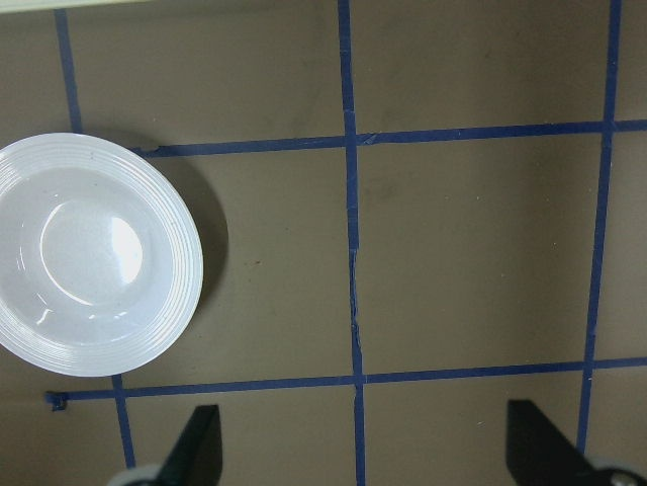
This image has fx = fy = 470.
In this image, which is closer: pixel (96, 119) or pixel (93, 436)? Pixel (96, 119), by the look of it.
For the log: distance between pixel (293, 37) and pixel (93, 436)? I get 17.6 in.
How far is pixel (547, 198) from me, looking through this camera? The camera is 17.5 in from pixel (547, 198).
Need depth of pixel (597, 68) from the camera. About 16.5 in.
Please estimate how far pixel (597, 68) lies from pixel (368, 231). approx 9.9 in
